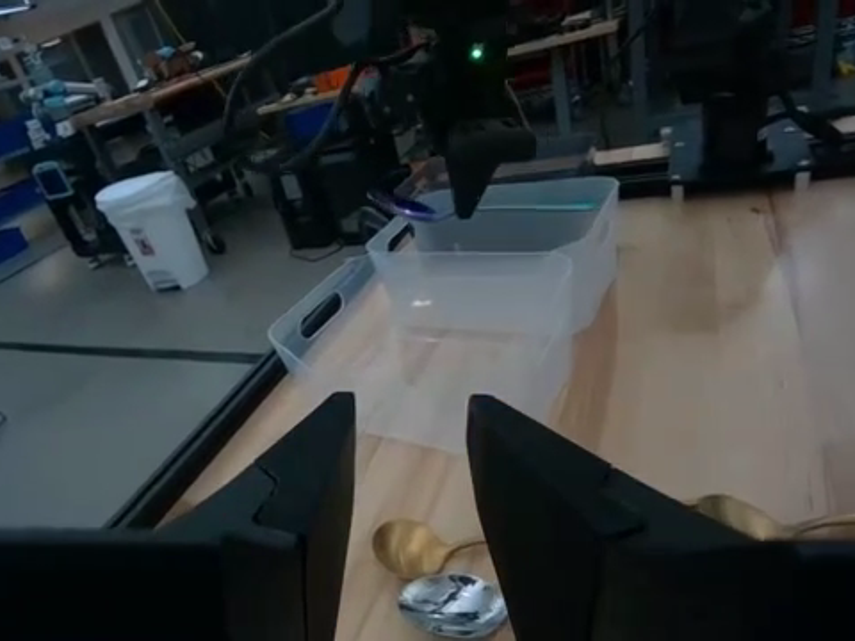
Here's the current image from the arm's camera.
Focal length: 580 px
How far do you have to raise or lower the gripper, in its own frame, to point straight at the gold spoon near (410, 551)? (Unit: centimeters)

down: 16.1

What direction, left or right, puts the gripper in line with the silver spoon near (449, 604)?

right

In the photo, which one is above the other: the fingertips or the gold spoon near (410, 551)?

the fingertips

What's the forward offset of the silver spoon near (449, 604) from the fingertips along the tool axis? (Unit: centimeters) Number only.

11.4

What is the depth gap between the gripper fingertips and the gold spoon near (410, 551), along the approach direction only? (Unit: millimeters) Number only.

150

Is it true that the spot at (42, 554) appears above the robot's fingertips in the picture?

no

